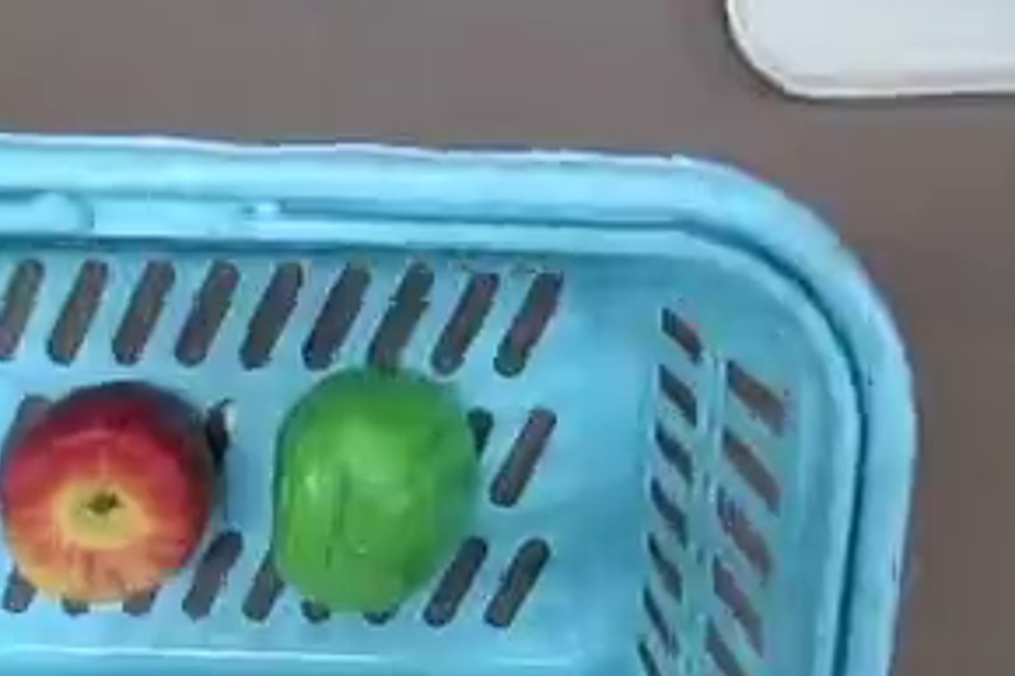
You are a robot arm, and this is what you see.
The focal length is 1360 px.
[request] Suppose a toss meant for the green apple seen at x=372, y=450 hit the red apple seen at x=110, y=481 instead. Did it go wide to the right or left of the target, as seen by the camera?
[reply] Left.
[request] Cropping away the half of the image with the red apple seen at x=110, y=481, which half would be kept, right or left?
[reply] Right.
